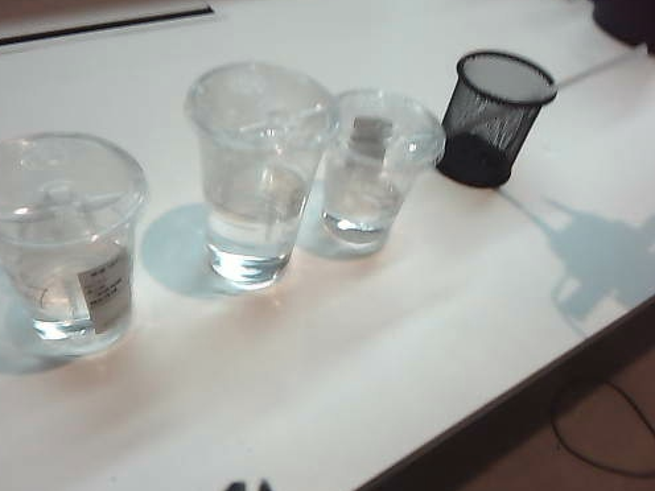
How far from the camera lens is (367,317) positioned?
457mm

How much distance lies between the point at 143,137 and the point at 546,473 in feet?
3.455

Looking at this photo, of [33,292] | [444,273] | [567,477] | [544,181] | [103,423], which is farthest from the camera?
[567,477]

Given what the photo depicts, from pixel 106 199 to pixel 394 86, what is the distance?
1.473 feet

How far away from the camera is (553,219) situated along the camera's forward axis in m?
0.579

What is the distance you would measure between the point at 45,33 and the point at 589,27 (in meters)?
0.741

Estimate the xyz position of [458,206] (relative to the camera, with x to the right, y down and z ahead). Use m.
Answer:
(0.123, -0.036, 0.569)

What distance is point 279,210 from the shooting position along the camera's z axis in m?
0.394

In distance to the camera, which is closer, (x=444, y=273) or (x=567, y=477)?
(x=444, y=273)

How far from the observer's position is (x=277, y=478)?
358 mm

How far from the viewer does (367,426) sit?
0.393 metres

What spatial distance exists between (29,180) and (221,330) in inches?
6.47

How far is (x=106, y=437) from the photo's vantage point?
0.357 meters

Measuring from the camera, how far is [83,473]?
34.0cm

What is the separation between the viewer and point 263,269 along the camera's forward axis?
1.456 feet

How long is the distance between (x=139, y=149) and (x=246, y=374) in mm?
252

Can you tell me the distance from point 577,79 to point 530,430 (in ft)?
2.562

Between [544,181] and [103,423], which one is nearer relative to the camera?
[103,423]

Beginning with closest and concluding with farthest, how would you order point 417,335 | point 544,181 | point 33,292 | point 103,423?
1. point 33,292
2. point 103,423
3. point 417,335
4. point 544,181

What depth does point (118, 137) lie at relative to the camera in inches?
21.68

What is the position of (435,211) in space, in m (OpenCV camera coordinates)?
(0.099, -0.031, 0.557)

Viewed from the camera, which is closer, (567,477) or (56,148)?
(56,148)

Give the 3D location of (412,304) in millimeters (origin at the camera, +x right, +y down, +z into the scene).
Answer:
(67, 47, 474)
